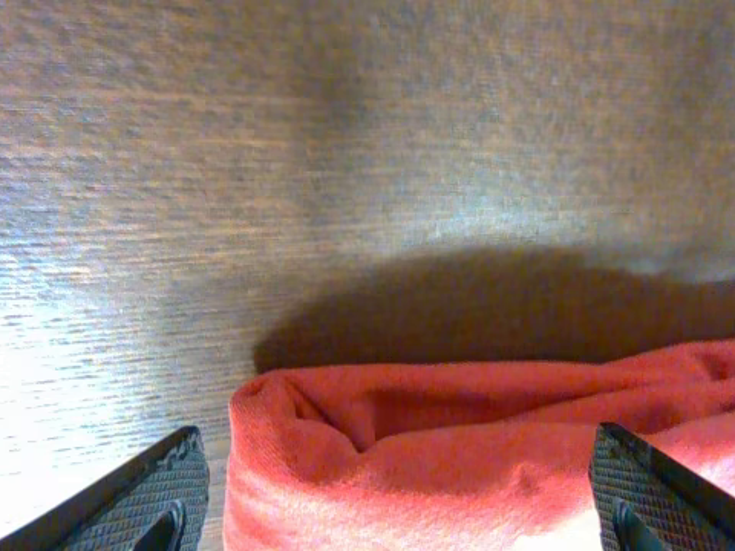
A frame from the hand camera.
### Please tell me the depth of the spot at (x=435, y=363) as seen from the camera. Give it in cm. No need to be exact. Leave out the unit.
15

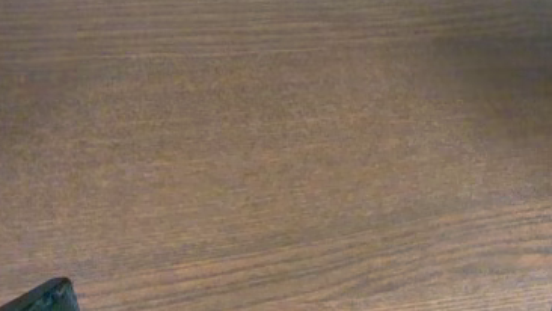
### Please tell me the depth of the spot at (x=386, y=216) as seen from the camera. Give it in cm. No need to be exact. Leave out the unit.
31

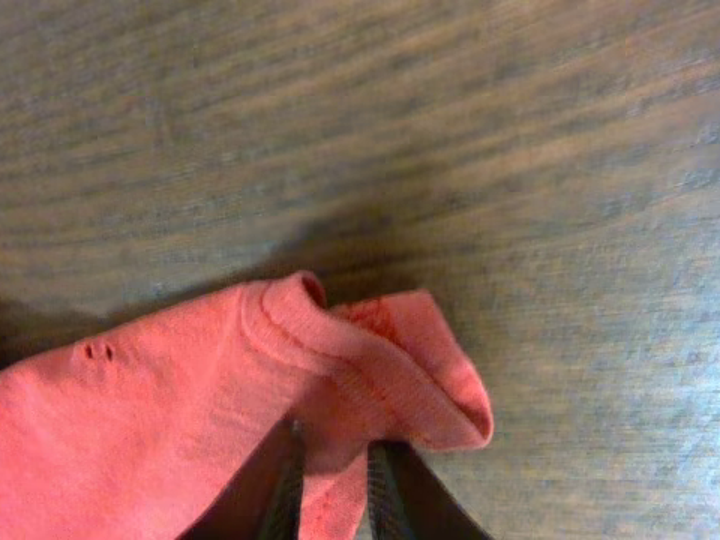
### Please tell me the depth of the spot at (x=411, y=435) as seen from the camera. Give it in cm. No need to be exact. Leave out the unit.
9

